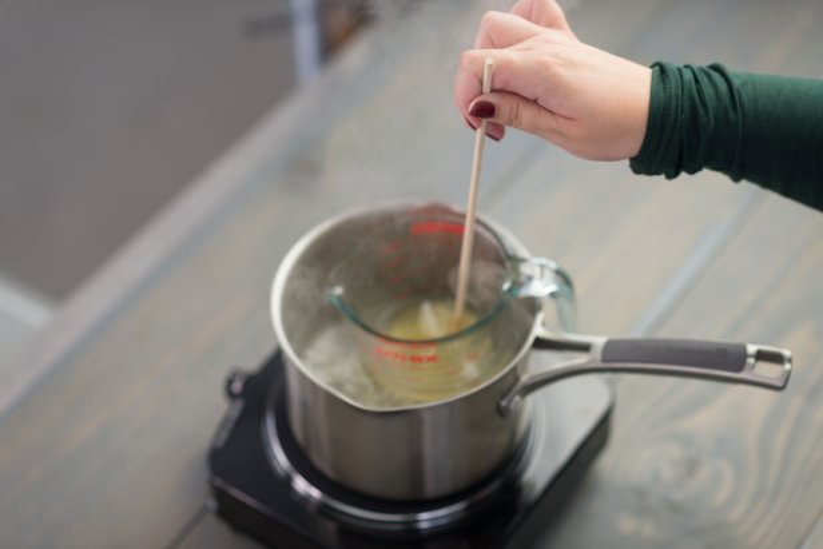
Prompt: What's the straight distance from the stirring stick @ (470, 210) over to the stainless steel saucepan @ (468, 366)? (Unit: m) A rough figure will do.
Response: 0.1

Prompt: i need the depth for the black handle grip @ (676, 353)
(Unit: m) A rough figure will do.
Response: 1.2

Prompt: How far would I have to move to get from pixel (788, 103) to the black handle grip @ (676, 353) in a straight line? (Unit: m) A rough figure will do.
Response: 0.2

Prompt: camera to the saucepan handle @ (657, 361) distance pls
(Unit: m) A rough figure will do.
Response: 1.2

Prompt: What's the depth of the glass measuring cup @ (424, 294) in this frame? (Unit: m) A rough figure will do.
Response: 1.3

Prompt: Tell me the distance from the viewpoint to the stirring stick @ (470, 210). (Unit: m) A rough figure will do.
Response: 1.2

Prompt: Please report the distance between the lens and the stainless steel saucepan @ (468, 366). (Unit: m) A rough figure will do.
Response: 1.2

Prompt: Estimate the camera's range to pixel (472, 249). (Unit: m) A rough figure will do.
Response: 1.3

